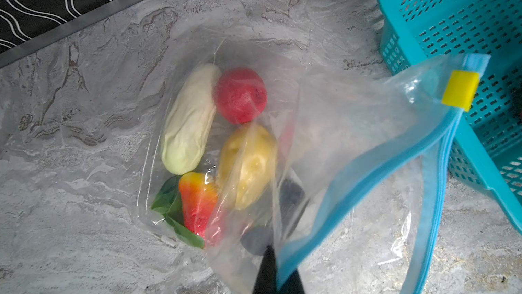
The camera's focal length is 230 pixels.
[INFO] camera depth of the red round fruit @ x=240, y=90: 10 inches.
